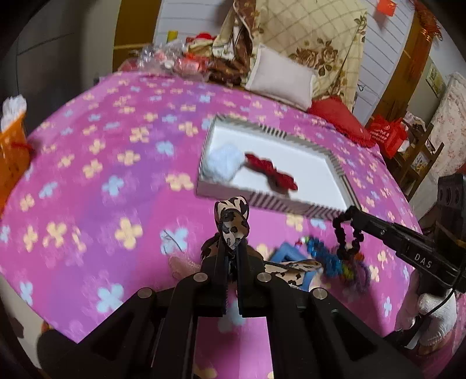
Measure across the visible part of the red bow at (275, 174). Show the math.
Actual size ≈ 11.1 cm
Endpoints: (245, 153), (297, 189)
Size in the image = √((297 - 245)² + (189 - 153)²) = 63 px
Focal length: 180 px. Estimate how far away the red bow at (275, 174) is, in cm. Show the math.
Distance from the camera = focal length · actual size / size in the image = 180 · 11.1 / 63 = 31.7 cm
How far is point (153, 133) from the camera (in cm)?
33.9
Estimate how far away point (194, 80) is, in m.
0.708
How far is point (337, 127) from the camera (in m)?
0.738
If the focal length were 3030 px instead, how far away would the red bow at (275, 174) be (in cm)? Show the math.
Distance from the camera = focal length · actual size / size in the image = 3030 · 11.1 / 63 = 533.9 cm
